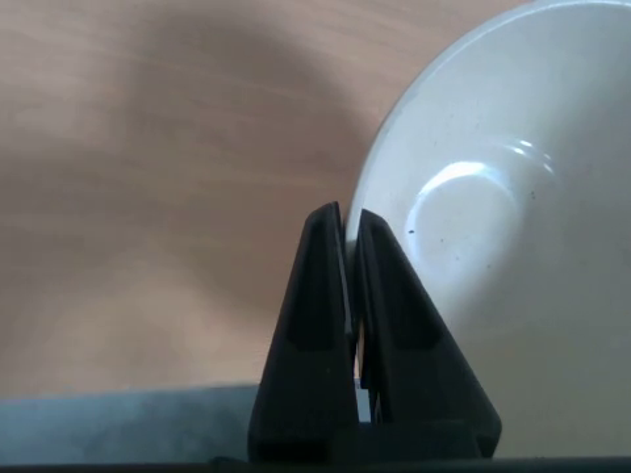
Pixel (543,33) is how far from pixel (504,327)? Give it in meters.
0.10
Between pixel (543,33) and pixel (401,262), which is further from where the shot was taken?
pixel (543,33)
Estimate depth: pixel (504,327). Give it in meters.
0.16
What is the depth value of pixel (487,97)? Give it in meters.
0.14
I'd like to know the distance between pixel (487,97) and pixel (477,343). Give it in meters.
0.09
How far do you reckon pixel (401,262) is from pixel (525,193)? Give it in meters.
0.10
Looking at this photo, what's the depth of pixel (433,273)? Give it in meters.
0.16
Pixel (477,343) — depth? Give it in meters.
0.16
